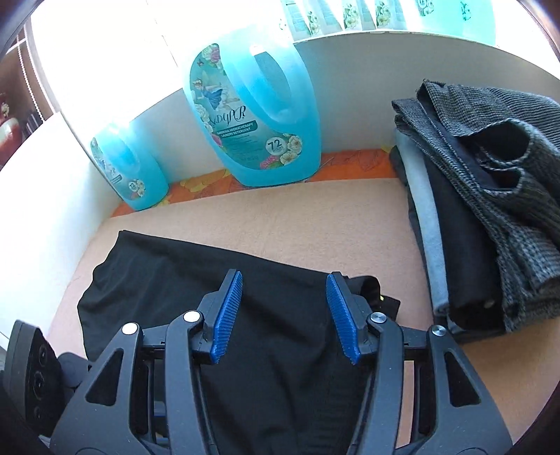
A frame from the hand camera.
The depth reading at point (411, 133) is 17 cm.
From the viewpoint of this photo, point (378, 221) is 21 cm away.
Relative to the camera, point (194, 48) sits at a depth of 17 cm.
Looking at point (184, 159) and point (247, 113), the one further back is point (184, 159).
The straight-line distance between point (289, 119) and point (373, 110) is 12 cm.
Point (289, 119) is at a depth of 24 cm.
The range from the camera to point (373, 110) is 25 cm.
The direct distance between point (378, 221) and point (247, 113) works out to 19 cm.
